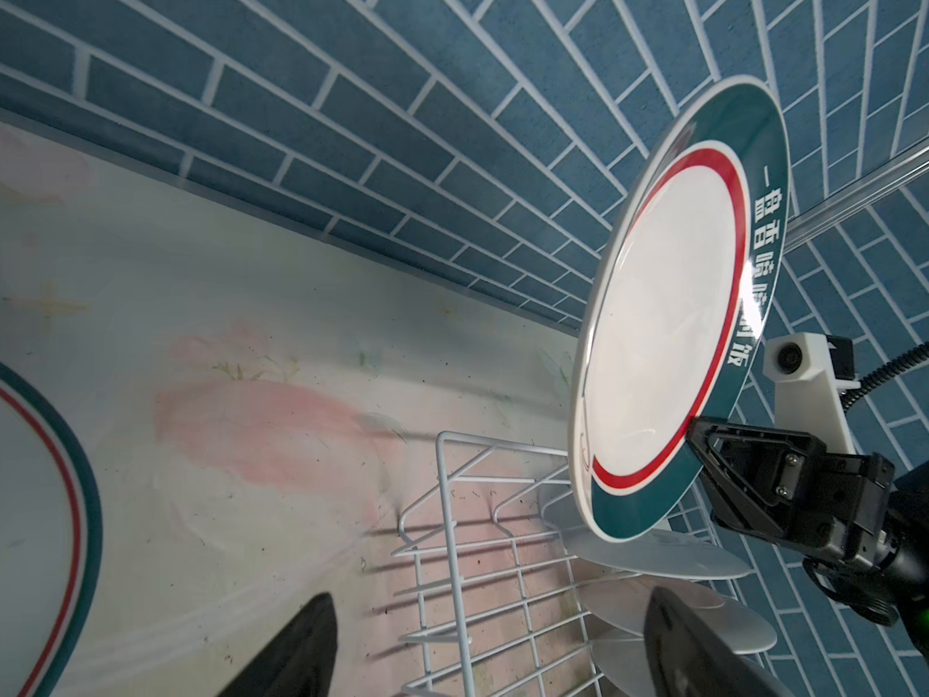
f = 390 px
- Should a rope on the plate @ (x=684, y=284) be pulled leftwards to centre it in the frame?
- Yes.
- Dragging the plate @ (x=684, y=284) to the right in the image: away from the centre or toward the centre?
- Away from the centre.
